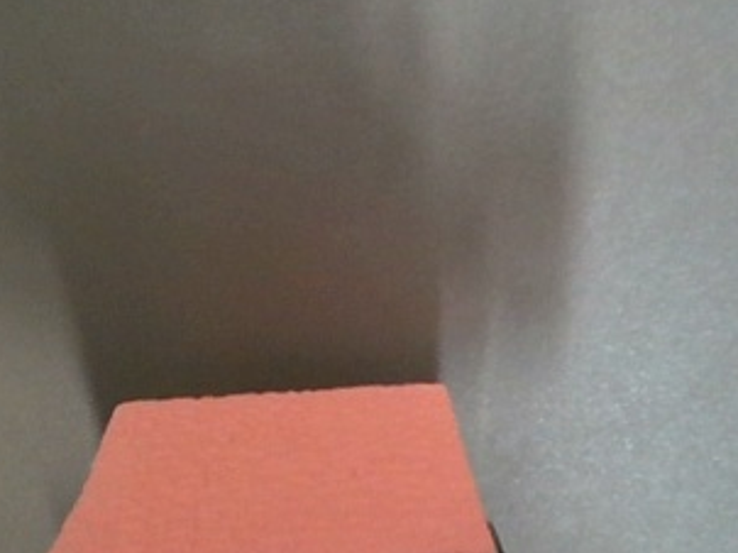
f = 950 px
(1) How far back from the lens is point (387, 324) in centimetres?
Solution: 17.9cm
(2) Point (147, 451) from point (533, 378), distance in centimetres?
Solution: 7.3cm
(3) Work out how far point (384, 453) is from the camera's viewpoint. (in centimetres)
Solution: 14.4cm
